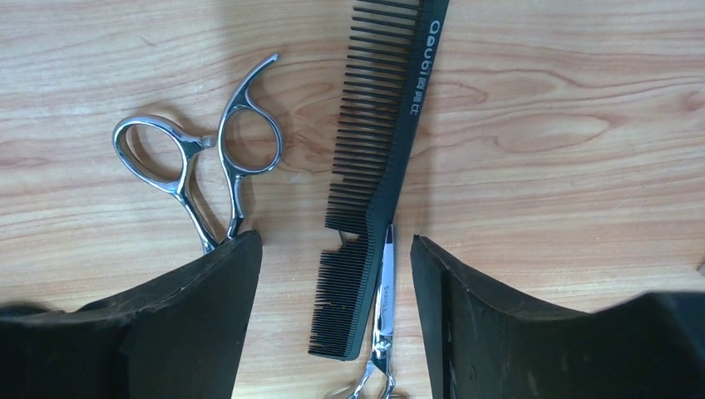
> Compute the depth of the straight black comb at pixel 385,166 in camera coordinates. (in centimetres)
~13.6 centimetres.
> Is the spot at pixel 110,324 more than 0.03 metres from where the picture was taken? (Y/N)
Y.
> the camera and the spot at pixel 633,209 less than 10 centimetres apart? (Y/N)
N.
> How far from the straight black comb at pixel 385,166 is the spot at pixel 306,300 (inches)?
~3.1 inches.
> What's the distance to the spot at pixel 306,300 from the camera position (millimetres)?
~171 millimetres.
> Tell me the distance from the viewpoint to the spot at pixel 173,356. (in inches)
~3.0 inches.
